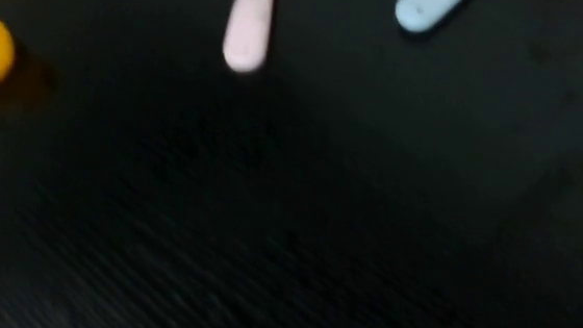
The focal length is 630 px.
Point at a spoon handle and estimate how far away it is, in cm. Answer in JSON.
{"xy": [248, 26], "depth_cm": 32.9}
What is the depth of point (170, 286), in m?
0.293
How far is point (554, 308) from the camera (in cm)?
26.8
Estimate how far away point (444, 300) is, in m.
0.275
